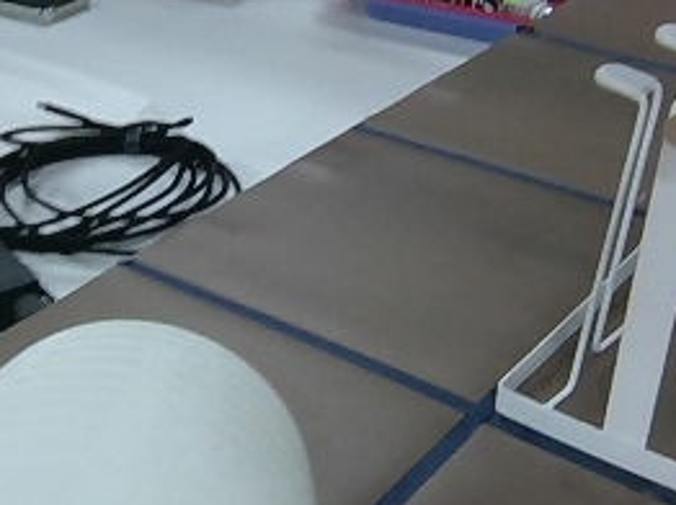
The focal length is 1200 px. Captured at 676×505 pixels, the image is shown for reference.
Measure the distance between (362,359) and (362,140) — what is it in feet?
0.87

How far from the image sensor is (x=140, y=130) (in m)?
0.99

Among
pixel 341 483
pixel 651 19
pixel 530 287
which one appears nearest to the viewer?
pixel 341 483

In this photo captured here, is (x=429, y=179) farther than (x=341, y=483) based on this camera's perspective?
Yes

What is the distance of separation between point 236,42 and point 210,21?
68mm

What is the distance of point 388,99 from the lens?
1.11 meters

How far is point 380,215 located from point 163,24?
0.59 meters

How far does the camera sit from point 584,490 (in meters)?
0.54

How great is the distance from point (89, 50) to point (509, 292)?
66.4cm

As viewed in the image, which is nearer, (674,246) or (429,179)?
(674,246)

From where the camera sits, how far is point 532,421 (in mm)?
580

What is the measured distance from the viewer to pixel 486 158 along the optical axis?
832 millimetres

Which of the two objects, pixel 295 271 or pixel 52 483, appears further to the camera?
pixel 295 271

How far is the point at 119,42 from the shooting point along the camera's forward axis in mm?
1217

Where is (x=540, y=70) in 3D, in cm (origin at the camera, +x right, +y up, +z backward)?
(16.1, 14.6, -97.3)

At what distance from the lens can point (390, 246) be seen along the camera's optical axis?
72.7cm

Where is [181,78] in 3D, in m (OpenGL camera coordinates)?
(-0.150, 0.167, -1.140)

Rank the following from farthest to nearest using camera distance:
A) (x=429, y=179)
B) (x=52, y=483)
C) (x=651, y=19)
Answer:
(x=651, y=19)
(x=429, y=179)
(x=52, y=483)

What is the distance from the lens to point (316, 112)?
1082mm

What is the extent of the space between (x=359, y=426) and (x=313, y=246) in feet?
0.57

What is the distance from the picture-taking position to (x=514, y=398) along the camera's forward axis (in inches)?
23.03

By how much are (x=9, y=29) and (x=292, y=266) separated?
2.228 feet

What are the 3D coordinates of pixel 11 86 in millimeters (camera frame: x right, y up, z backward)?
(-308, 157, -1110)
